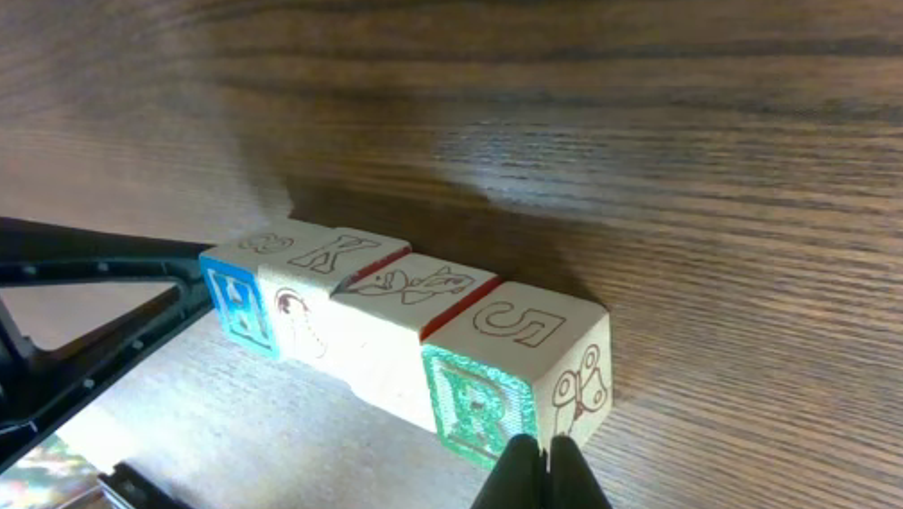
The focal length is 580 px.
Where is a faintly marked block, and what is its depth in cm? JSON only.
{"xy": [518, 359], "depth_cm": 11.4}
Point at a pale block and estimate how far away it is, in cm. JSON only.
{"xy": [343, 255], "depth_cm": 15.4}
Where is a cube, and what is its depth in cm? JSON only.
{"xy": [232, 260], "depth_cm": 16.1}
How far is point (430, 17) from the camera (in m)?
0.127
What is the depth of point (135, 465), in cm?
50.4
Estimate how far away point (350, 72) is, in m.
0.148
